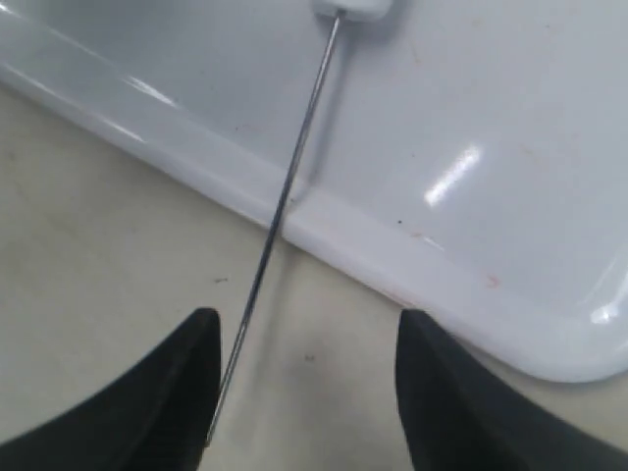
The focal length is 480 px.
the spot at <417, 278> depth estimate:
15 centimeters
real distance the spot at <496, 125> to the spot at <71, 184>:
13 centimeters
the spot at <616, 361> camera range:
14 centimeters
